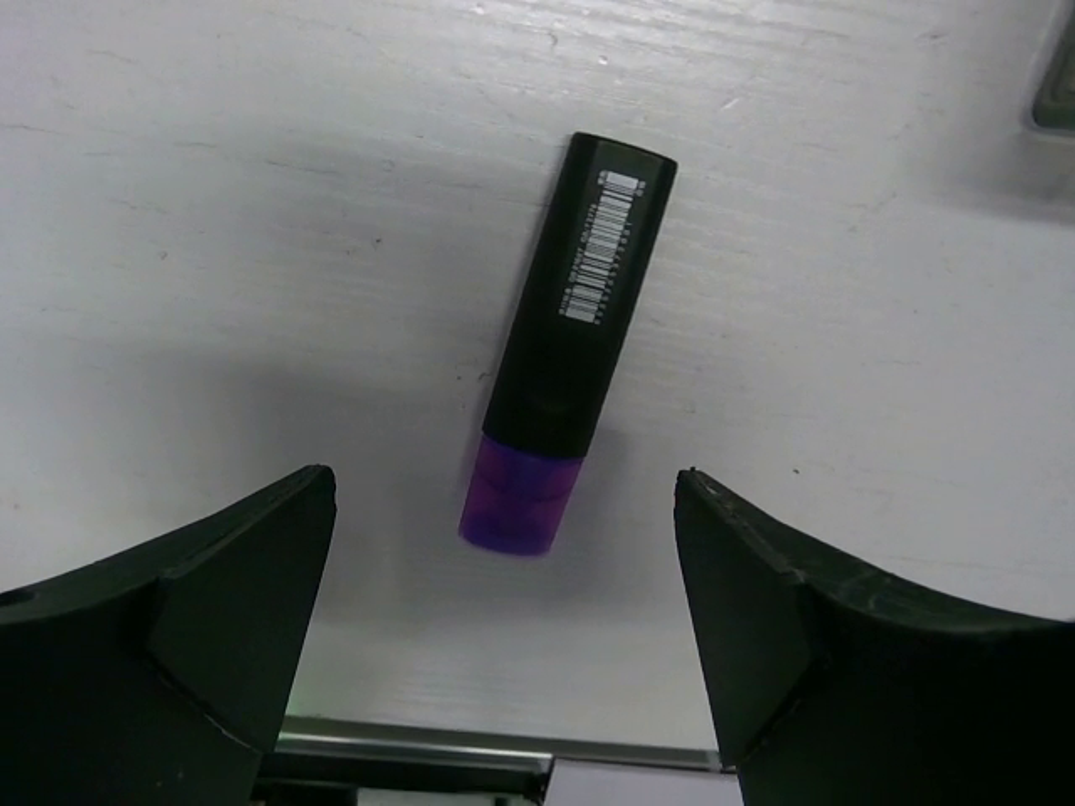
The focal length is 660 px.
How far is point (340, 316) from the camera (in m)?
0.161
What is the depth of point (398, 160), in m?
0.146
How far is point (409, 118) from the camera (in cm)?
14.2
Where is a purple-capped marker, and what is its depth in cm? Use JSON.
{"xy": [607, 210], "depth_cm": 14.1}
